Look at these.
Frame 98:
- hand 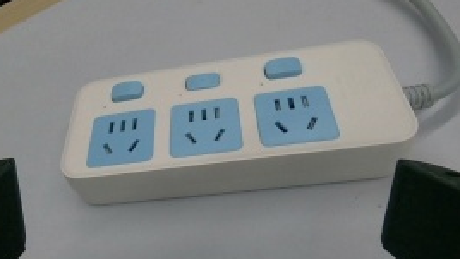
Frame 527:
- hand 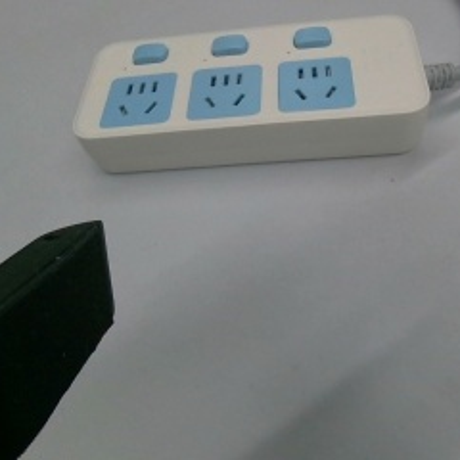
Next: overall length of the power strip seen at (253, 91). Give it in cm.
~16.3 centimeters
